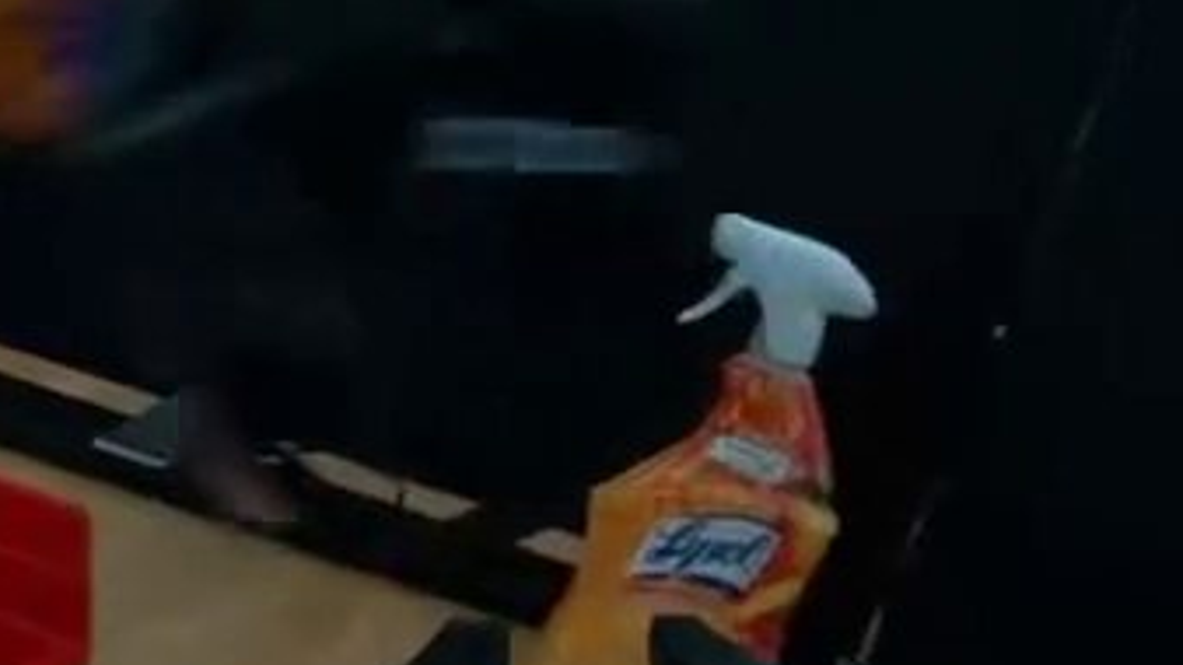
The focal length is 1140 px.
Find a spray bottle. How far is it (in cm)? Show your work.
Position in the image: (719, 491)
Endpoints: (651, 455), (830, 536)
Size in pixels = √((830 - 651)² + (536 - 455)²) = 196 px
Actual size ≈ 9.8 cm
Depth = focal length × actual size / size in pixels = 1140 × 9.8 / 196 = 57.0 cm
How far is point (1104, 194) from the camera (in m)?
1.197
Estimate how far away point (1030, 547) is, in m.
1.269
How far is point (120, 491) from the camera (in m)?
0.704
